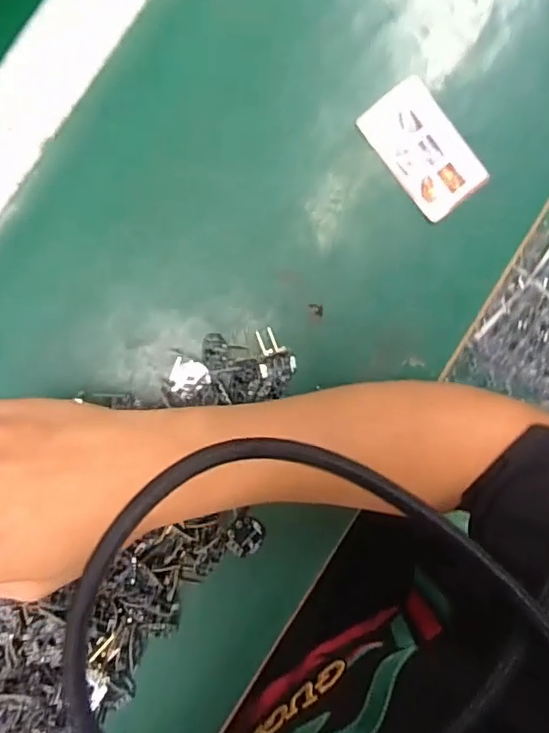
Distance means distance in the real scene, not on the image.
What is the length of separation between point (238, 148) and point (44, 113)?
0.124 m

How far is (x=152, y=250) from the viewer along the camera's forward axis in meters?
0.370

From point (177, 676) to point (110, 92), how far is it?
43.1cm

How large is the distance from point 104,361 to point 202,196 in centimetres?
12.9

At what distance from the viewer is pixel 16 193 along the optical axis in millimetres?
353

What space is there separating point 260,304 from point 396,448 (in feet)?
0.456

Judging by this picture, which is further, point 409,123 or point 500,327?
point 500,327

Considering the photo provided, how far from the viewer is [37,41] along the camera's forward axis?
0.351 metres

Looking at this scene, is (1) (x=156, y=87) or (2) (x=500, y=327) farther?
(2) (x=500, y=327)

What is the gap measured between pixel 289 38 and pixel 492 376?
0.766 metres

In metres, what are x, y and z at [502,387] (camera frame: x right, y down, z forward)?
(0.412, 0.037, 1.018)

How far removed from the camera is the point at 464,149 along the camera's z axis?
0.381 meters

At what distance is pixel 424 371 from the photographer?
1.250ft

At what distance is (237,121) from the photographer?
386 mm

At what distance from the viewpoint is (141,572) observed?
0.341 meters

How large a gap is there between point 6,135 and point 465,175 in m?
0.299

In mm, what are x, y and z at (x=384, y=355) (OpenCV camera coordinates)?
(74, -7, 381)

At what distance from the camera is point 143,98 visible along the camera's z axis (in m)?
0.366

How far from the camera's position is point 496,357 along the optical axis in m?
1.016

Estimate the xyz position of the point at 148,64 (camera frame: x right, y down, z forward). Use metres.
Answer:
(-0.081, -0.194, 0.363)
